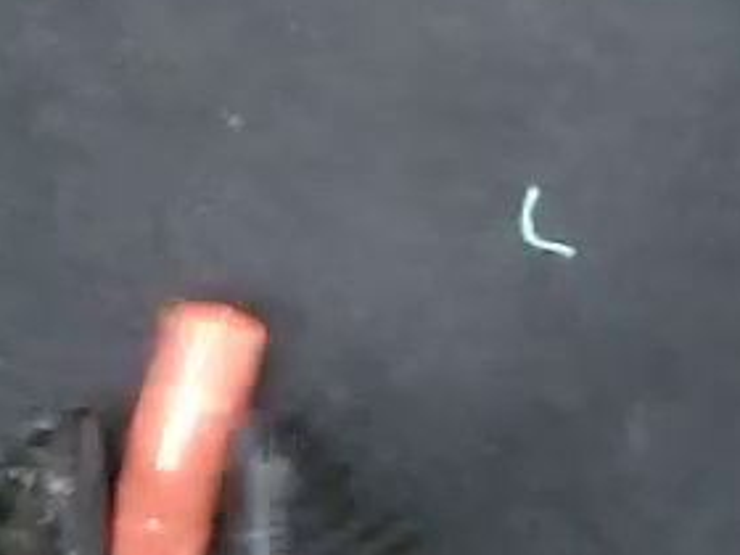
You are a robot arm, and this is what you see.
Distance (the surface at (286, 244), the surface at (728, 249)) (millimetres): 44
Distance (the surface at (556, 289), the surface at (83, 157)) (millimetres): 49
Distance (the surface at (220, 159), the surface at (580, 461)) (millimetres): 50
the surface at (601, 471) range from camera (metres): 0.131
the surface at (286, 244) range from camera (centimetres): 11.7
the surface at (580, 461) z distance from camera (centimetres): 13.0
